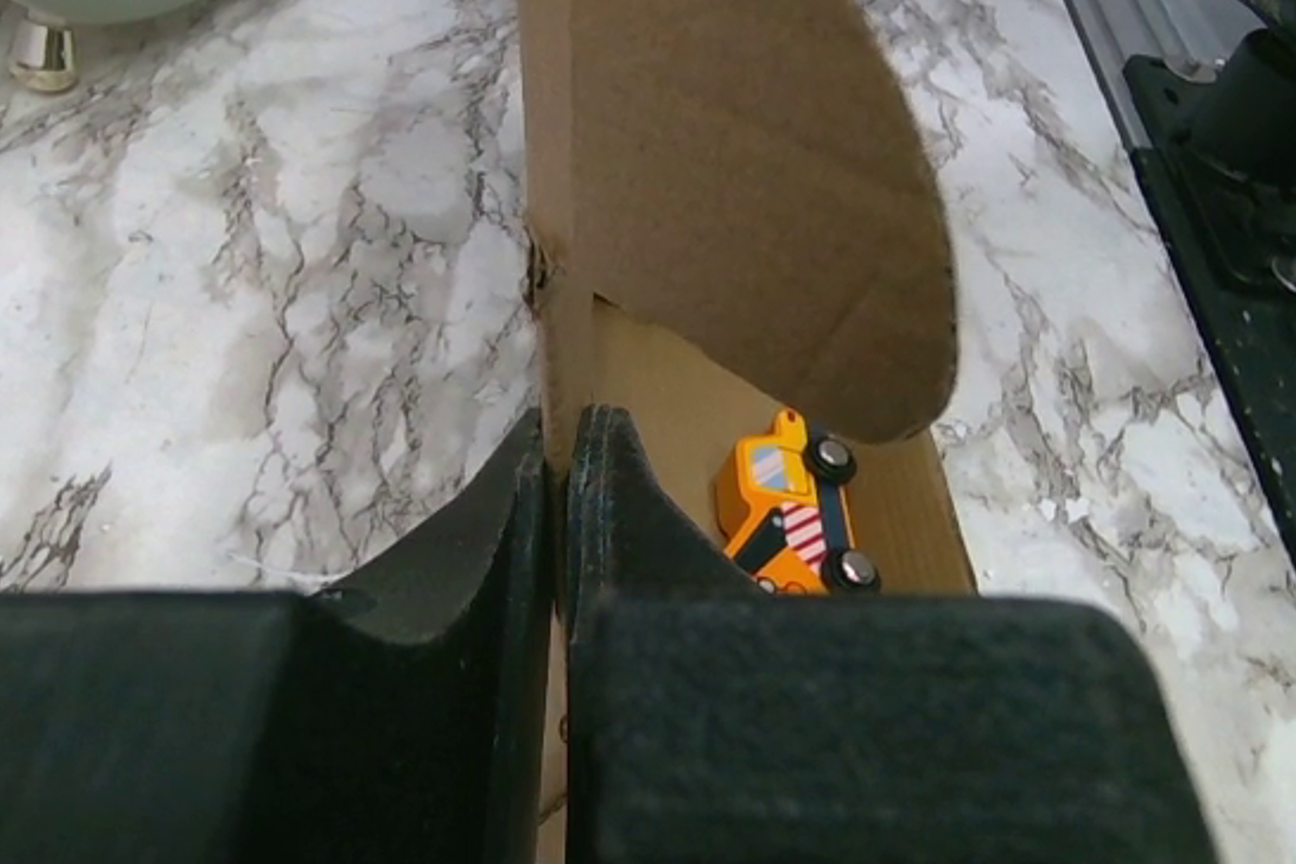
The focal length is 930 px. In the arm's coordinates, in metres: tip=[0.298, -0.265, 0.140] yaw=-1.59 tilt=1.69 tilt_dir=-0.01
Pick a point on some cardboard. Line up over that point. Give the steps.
Cardboard: pixel (737, 219)
Going straight down, the gripper lands at: (528, 747)
Error right in the picture: about 0.014 m
Error up in the picture: about -0.014 m, ignoring height (the point only appears above the landing spot because of the viewpoint)
Picture right, in the arm's axes = (cos(yaw), sin(yaw)) = (cos(-1.59), sin(-1.59)) = (-0.019, -1.000)
Picture up, in the arm's axes = (-sin(yaw), cos(yaw)) = (1.000, -0.019)
Move = error right * picture right + error up * picture up = 0.014 * (-0.019, -1.000) + (-0.014) * (1.000, -0.019) = (-0.014, -0.014) m
Goal = tip + move = (0.298, -0.265) + (-0.014, -0.014) = (0.284, -0.279) m
Length of the move = sqrt((-0.014)^2 + (-0.014)^2) = 0.01980 m
Lined up before the move (within 0.02 m)? 0.01980 < 0.02, so yes
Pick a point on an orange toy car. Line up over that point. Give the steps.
Orange toy car: pixel (784, 513)
Going straight down, the gripper lands at: (528, 747)
Error right in the picture: about 0.068 m
Error up in the picture: about 0.057 m
Picture right, in the arm's axes = (cos(yaw), sin(yaw)) = (cos(-1.59), sin(-1.59)) = (-0.019, -1.000)
Picture up, in the arm's axes = (-sin(yaw), cos(yaw)) = (1.000, -0.019)
Move = error right * picture right + error up * picture up = 0.068 * (-0.019, -1.000) + 0.057 * (1.000, -0.019) = (0.056, -0.069) m
Goal = tip + move = (0.298, -0.265) + (0.056, -0.069) = (0.354, -0.334) m
Length of the move = sqrt(0.056^2 + (-0.069)^2) = 0.089 m
Lined up before the move (within 0.02 m)? 0.089 >= 0.02, so no
